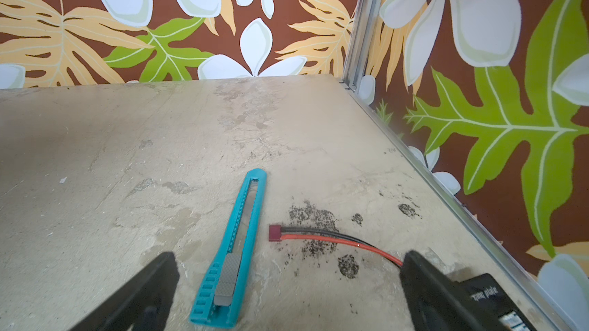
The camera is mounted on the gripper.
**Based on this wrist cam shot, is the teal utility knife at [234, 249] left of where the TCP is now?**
Yes.

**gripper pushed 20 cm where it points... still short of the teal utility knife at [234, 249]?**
No.

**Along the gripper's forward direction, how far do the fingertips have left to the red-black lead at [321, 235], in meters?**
Around 0.096 m.

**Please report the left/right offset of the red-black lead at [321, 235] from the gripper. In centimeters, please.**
3.1 cm right.

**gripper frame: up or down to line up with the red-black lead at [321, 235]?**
Down.

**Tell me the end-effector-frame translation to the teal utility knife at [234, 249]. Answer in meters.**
0.048 m left, 0.087 m down and 0.076 m forward.

